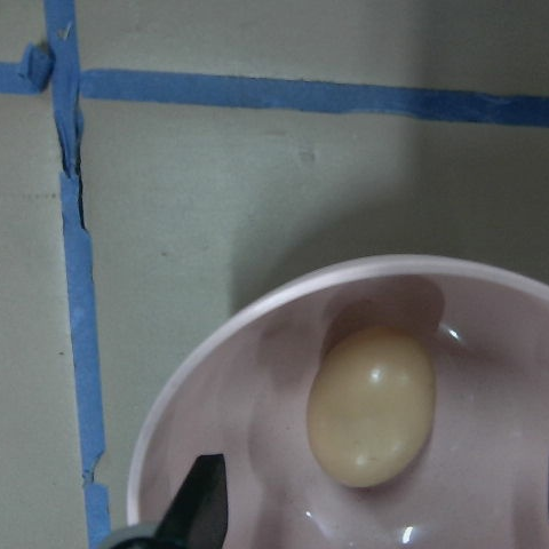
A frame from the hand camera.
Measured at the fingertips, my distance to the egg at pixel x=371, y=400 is 2.2 centimeters.
